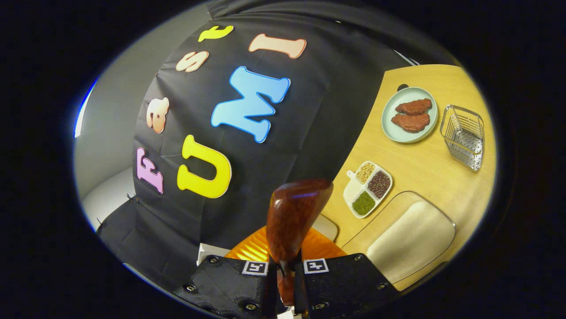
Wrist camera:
Question: Is the wooden spoon at x=293, y=221 more distant from the camera than 100 mm? Write 1 for yes and 0 for no.
Answer: 0

Question: Estimate the distance between the camera and the spot at pixel x=347, y=147. No need to be exact.
Answer: 604 mm.

Question: Depth estimate for the spot at pixel x=333, y=118, please. No need to be exact.
Answer: 569 mm.

